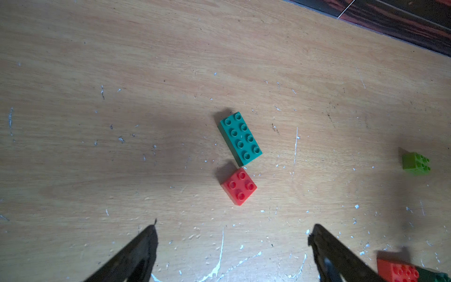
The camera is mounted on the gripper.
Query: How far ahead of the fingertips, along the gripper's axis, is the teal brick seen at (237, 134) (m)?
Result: 0.130m
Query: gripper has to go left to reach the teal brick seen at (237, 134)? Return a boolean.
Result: False
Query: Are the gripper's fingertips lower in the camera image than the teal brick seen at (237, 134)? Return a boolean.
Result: True
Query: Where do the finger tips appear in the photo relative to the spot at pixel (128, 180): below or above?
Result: Below
